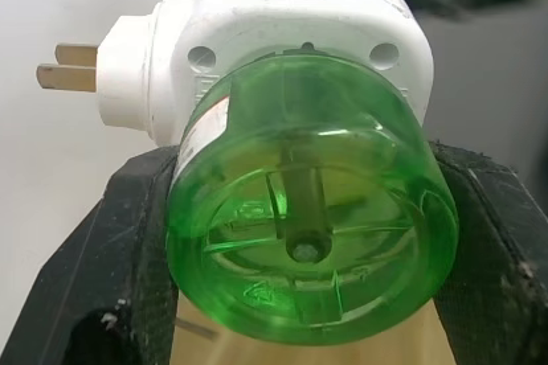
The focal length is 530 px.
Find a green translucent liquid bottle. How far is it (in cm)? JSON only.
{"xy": [311, 236], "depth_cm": 7.2}
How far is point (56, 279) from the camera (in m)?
0.062
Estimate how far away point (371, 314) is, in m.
0.079
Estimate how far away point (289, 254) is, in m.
0.073
